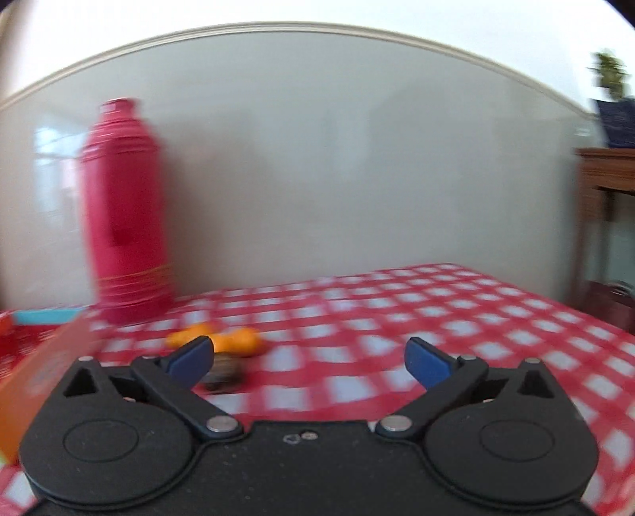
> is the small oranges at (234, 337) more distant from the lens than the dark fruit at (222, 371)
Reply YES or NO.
YES
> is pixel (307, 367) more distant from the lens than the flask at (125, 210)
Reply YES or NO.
NO
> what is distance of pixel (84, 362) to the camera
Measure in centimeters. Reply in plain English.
The camera sees pixel (84, 362) at a depth of 7.3 cm.
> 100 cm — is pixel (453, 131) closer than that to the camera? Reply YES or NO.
YES
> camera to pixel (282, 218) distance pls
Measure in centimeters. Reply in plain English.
From where the picture was taken, pixel (282, 218) is about 54.8 cm away.
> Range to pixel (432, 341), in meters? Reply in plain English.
The depth of pixel (432, 341) is 0.302 m.
